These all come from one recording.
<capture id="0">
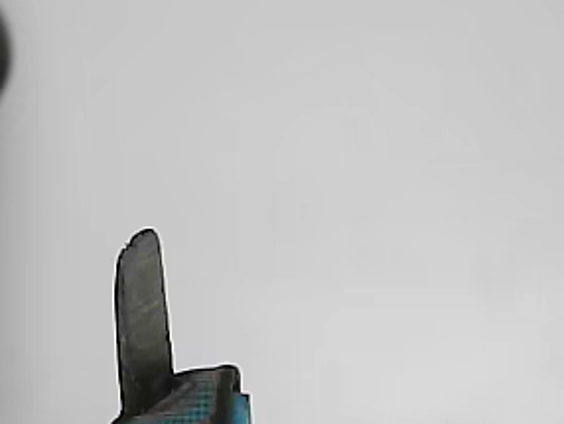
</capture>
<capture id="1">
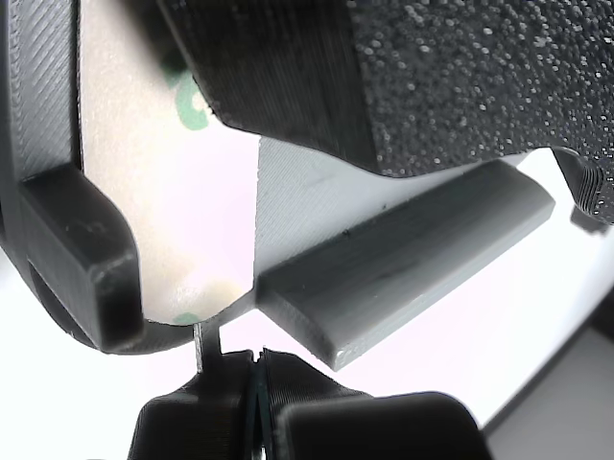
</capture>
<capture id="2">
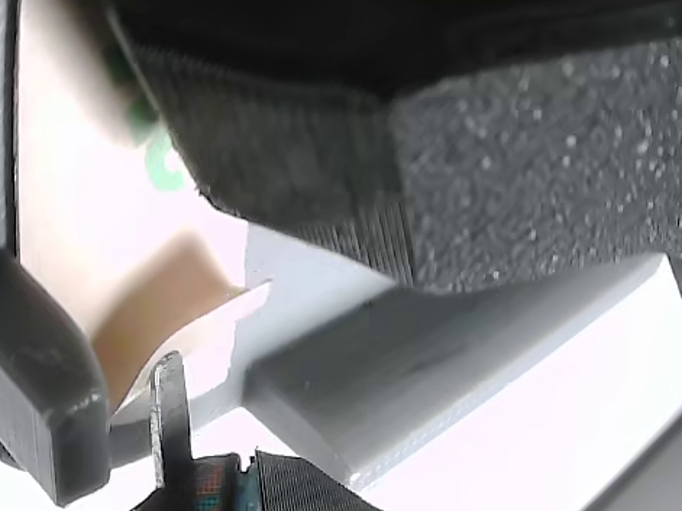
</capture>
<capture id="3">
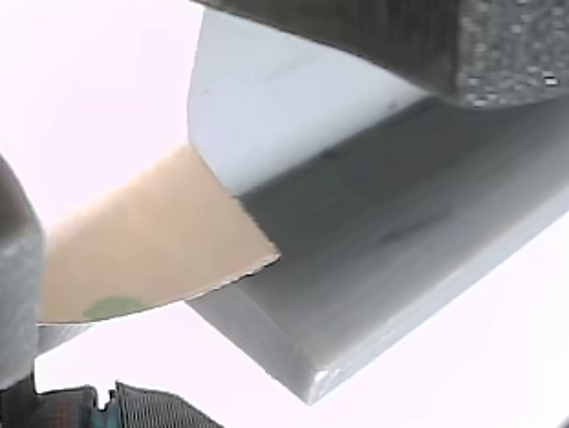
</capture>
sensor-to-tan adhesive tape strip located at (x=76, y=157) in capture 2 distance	0.09 metres
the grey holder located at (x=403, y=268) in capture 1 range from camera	0.13 metres
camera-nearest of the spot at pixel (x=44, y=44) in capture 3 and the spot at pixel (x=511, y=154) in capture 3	the spot at pixel (x=44, y=44) in capture 3
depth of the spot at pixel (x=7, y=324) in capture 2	0.08 metres
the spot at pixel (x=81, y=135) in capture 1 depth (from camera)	0.08 metres
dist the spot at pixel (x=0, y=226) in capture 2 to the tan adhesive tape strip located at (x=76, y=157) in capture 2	0.01 metres
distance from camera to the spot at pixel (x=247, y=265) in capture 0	0.30 metres
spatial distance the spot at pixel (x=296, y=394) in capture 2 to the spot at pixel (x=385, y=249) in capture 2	0.06 metres
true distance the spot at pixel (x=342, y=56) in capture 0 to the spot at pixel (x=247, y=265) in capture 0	0.05 metres
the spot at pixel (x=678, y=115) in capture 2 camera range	0.07 metres
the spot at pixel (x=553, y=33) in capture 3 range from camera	0.08 metres
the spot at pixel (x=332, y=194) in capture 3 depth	0.14 metres
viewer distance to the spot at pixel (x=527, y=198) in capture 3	0.15 metres
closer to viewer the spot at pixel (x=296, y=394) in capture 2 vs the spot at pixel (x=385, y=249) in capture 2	the spot at pixel (x=385, y=249) in capture 2
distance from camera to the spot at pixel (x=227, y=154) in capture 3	0.13 metres
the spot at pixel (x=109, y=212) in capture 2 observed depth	0.10 metres
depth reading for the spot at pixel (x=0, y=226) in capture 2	0.09 metres
